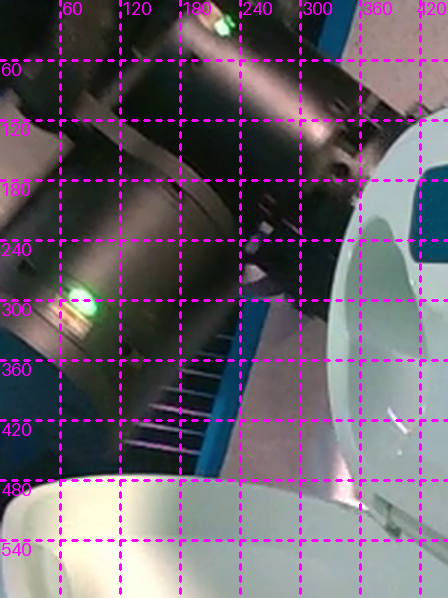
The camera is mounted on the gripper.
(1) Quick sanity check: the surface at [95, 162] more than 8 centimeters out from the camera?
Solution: Yep.
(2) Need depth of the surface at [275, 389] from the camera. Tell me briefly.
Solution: Somewhere near 66.6 centimeters.
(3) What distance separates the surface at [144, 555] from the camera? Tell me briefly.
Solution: Depth: 9.5 centimeters.
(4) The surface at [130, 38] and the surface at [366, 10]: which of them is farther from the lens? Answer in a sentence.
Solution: The surface at [366, 10] is further away.
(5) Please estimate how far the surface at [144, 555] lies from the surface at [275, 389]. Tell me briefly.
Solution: Straight line: 57.5 centimeters.
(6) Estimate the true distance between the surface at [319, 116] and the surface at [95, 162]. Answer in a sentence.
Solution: That's roughly 5.6 centimeters.
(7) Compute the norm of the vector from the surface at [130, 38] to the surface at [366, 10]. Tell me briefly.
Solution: Estimated: 46.9 centimeters.
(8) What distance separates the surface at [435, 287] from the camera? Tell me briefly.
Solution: Approximately 8.0 centimeters.
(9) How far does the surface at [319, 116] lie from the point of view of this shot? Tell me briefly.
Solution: Estimated at 22.2 centimeters.
